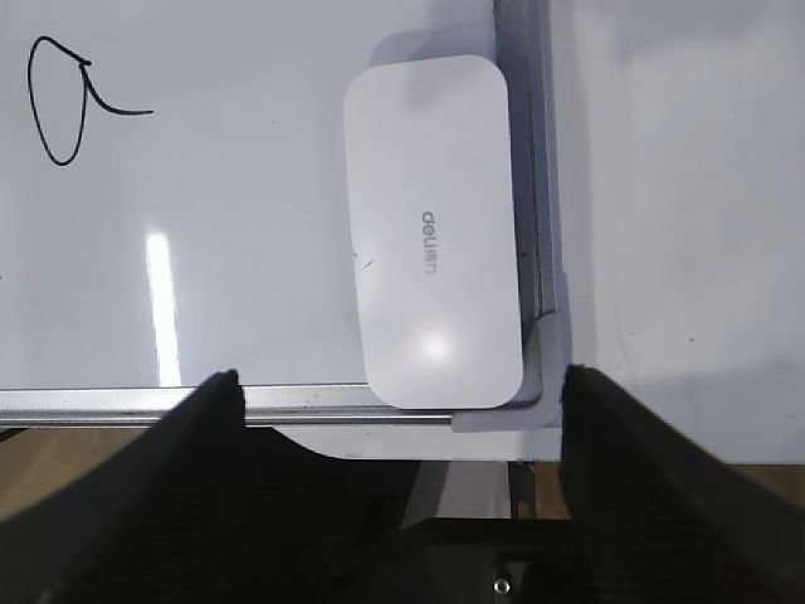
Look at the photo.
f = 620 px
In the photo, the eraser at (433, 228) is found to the right of the gripper.
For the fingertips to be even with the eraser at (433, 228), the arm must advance 10.9 cm.
